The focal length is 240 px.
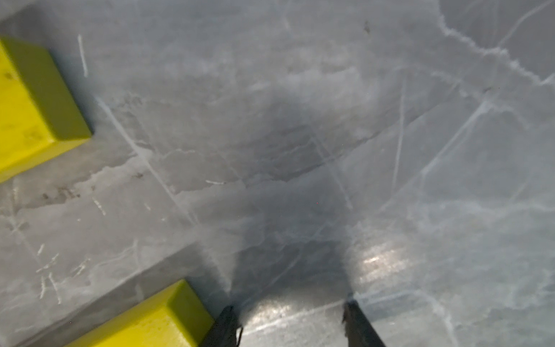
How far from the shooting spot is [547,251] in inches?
3.27

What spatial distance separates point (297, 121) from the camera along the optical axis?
82 mm

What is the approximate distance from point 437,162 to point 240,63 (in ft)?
0.242

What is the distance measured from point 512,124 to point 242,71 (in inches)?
3.60

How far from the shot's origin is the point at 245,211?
3.53 inches

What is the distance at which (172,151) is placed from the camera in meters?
0.088

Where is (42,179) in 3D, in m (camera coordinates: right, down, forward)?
(-0.085, 0.002, 0.093)

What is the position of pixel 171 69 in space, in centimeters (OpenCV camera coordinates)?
(-3.4, -3.2, 8.3)

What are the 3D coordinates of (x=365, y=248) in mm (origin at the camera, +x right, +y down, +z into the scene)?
(33, 26, 88)

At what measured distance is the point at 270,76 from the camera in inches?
3.17

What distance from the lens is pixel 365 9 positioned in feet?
0.245

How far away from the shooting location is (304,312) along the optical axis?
0.095 m

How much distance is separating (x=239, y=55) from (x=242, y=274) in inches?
2.90

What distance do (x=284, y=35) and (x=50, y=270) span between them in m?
0.122

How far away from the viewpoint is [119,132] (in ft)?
0.288

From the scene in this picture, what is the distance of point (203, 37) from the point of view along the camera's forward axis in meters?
0.080

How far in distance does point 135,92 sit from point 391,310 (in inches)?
4.74
